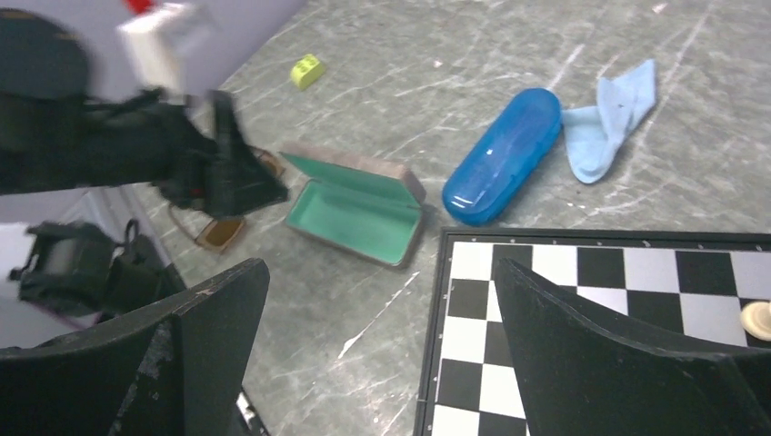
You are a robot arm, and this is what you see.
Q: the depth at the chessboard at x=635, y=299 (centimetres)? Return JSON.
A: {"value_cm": 30.5}
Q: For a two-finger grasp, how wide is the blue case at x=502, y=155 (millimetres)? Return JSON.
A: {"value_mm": 60}
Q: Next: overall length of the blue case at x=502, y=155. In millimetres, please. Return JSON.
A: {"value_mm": 158}
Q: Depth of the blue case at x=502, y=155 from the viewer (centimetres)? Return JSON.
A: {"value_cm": 38.2}
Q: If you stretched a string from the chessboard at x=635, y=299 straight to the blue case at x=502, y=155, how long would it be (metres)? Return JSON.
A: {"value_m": 0.168}
